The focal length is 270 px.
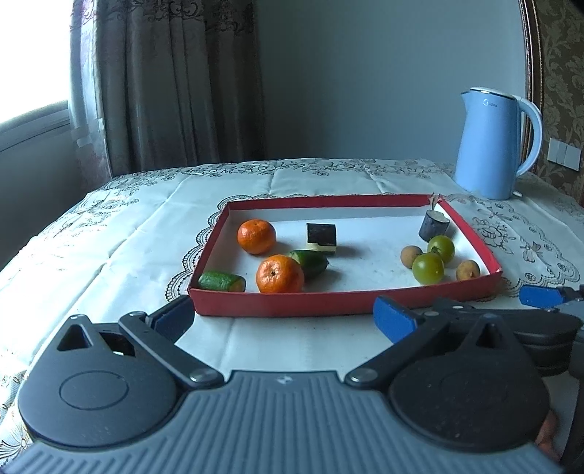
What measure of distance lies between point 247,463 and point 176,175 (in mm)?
642

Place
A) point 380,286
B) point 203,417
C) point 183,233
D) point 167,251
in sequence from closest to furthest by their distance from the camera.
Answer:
point 203,417
point 380,286
point 167,251
point 183,233

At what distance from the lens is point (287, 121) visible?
1.250 metres

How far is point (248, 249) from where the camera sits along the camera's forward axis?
30.4cm

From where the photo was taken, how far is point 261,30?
1071 millimetres

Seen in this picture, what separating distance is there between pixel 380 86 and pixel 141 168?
101.6 cm

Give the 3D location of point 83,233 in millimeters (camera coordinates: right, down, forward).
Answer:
(-355, 3, 384)

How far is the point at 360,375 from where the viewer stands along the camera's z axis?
0.060 m

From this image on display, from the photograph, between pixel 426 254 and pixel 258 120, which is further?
pixel 258 120

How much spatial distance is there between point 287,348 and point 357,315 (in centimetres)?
7.0

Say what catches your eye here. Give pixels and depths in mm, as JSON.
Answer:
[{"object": "dark eggplant chunk", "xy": [321, 237], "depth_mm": 292}, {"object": "red tray", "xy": [277, 303], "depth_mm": 218}, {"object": "mandarin", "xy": [280, 274], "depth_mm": 231}]

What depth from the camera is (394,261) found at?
29.3 cm

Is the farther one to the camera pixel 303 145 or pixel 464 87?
pixel 303 145

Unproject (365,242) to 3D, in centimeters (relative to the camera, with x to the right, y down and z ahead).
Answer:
(9.8, 1.3, 32.6)

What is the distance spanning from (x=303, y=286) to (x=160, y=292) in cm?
15.1

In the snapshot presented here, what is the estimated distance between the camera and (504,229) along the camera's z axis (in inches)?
13.10

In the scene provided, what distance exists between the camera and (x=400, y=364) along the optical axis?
6.4 centimetres

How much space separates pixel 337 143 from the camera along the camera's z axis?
1.219 m
